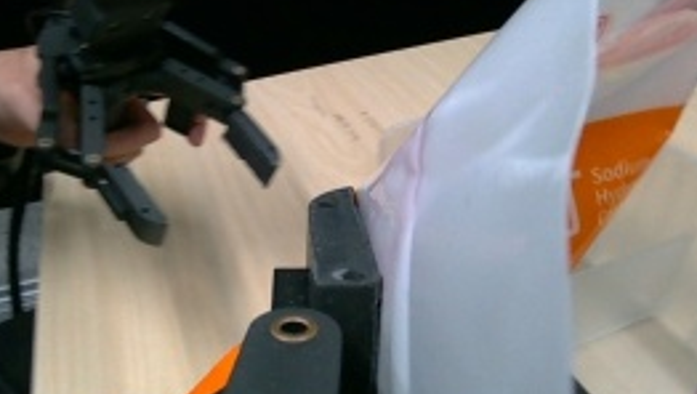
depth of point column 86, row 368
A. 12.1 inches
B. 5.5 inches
A.

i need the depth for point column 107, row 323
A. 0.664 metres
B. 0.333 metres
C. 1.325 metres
B.

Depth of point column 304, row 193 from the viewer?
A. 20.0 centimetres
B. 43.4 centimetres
B.

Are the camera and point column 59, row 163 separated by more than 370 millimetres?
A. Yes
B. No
B.

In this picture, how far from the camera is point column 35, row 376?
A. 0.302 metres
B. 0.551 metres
A.

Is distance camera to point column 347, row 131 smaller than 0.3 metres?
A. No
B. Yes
A.

